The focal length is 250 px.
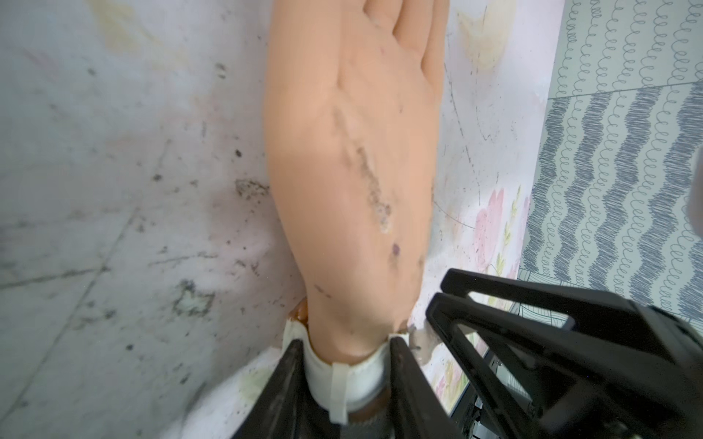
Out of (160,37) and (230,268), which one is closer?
(160,37)

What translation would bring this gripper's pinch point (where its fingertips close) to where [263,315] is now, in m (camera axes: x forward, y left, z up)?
(0.003, 0.033, 0.013)

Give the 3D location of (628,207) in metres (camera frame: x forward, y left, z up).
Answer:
(0.456, -0.523, 0.012)

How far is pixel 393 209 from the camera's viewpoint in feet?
0.238

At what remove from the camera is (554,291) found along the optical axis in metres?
0.126

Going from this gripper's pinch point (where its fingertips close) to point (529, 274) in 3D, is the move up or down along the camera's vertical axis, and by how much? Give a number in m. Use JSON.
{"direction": "down", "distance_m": 0.085}

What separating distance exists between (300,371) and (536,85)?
0.460 meters

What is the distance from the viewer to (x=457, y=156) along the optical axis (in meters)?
0.204

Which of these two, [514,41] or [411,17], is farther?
[514,41]

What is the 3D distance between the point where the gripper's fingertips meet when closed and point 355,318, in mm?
28

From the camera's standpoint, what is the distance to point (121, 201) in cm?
6.3

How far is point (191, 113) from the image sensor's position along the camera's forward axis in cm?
7.0

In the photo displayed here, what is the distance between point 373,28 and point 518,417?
0.516ft

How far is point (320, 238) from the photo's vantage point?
0.064 m

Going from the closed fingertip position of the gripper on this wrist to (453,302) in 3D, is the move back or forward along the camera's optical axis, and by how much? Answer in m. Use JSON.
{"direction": "forward", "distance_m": 0.028}

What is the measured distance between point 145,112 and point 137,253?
35 mm

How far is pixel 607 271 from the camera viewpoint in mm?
491

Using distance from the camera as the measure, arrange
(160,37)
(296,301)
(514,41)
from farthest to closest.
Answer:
1. (514,41)
2. (296,301)
3. (160,37)

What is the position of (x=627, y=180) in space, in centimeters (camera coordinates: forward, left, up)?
(45.1, -51.5, 5.7)

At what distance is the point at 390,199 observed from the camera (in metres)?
0.071

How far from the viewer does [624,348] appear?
3.64 inches

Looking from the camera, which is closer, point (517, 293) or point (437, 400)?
point (437, 400)

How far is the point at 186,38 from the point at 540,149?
66.0 centimetres

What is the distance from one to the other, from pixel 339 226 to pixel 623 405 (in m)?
0.112

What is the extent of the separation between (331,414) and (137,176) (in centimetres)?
8.5

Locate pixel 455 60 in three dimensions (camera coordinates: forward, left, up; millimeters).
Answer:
(173, -77, 101)

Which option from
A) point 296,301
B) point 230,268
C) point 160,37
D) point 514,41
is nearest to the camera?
point 160,37
